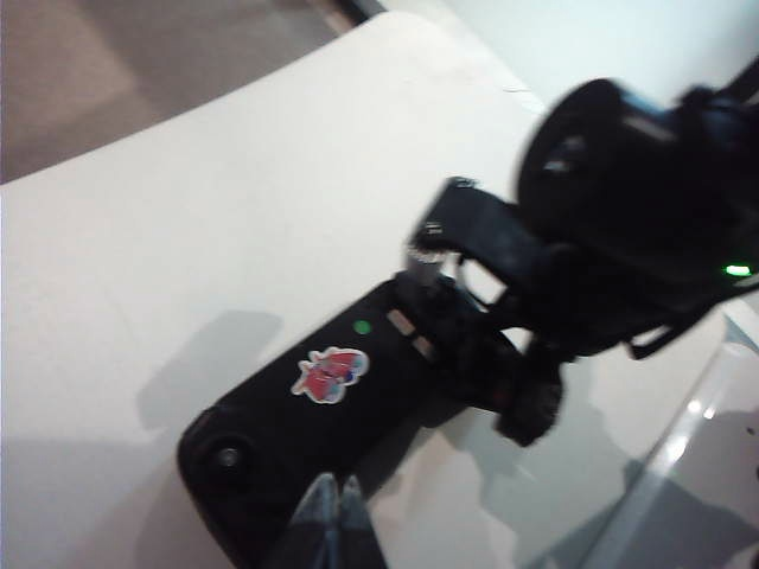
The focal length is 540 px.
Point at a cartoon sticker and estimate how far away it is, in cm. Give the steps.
Pixel: (330, 370)
Opposite edges: (298, 364), (356, 382)
Size in pixels = sqrt((356 - 298)^2 + (382 - 364)^2) = 61 px
Actual size ≈ 3.8 cm
Distance = focal length * actual size / size in pixels = 540 * 3.8 / 61 = 33.6 cm
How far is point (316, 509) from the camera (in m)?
0.087
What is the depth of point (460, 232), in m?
0.280
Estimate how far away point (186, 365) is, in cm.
34.4
